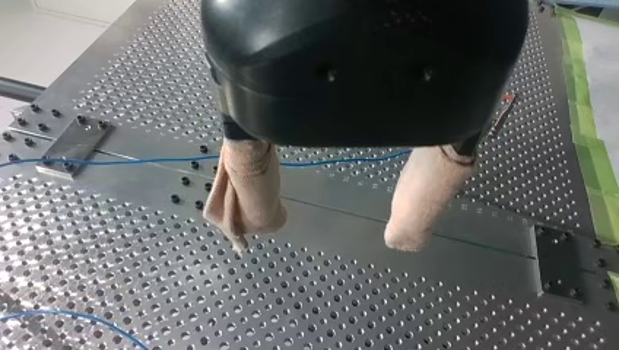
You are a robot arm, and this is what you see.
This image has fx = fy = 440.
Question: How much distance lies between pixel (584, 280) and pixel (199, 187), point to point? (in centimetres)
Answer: 48.2cm

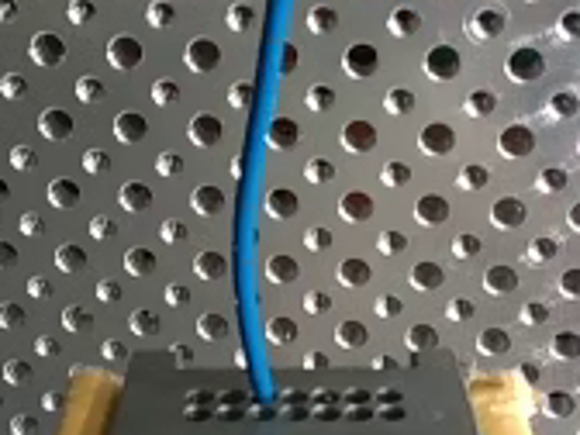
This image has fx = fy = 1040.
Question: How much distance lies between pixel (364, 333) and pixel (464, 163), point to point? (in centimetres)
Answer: 5.9cm

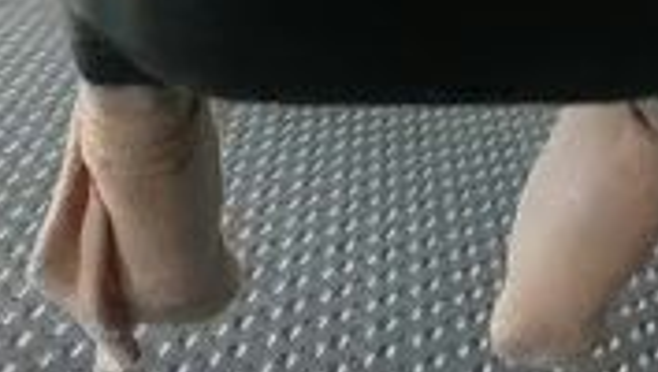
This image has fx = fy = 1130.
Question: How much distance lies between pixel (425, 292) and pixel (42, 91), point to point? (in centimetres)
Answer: 24.9cm

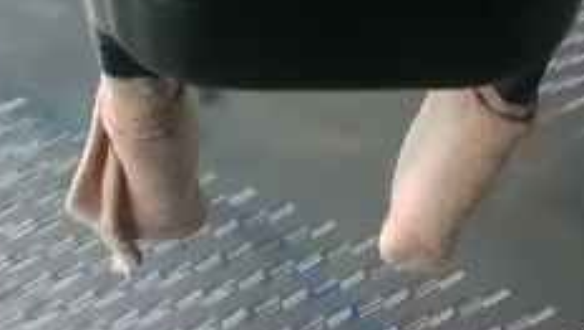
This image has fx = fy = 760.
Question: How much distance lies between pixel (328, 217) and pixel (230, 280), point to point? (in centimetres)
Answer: 5.7cm

